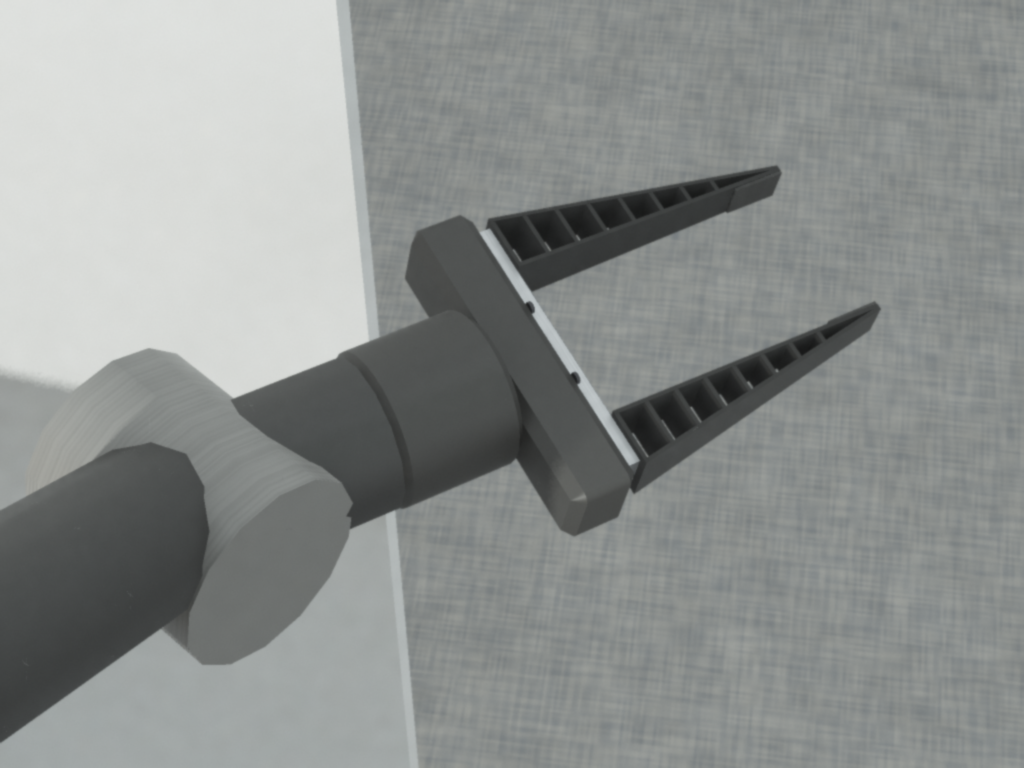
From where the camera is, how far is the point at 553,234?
0.870 metres

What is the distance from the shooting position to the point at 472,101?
2.227m

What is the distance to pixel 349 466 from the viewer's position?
0.776 m

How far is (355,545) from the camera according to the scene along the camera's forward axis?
1.143 meters

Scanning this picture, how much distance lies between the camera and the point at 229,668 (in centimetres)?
126.3

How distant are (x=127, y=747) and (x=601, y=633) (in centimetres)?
58.0

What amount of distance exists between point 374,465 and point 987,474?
4.113ft

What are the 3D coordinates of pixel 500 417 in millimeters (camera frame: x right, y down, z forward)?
(-4, 12, 798)

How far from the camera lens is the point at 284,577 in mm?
774

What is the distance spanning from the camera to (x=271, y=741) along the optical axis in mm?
1326

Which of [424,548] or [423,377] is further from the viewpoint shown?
[424,548]

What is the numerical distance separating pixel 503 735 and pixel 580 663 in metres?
0.092

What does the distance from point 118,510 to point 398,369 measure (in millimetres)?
130

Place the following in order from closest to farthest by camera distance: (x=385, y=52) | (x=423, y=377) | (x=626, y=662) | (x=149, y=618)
(x=149, y=618), (x=423, y=377), (x=626, y=662), (x=385, y=52)

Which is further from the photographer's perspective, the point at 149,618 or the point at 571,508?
the point at 571,508

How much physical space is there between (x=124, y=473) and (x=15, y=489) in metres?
0.442

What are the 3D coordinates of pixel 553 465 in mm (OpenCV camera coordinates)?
(15, 29, 799)

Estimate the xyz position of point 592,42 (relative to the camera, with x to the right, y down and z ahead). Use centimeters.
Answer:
(8.2, -34.9, 227.7)

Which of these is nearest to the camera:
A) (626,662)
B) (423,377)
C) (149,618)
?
(149,618)

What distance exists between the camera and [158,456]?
74.3 centimetres

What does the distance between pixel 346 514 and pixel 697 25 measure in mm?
1583

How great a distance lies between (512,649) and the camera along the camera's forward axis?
6.040 feet
